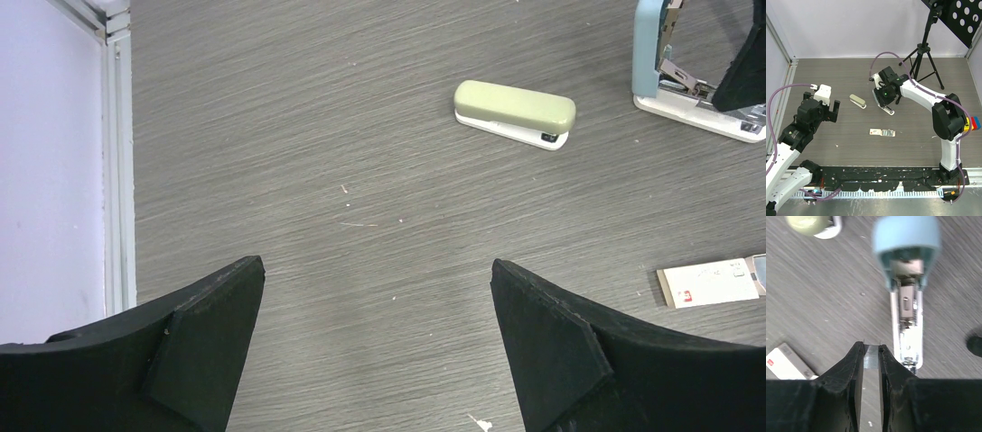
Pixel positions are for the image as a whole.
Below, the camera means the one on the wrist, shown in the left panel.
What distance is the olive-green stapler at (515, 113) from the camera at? 33.1 centimeters
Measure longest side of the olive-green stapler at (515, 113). 10.2 centimeters
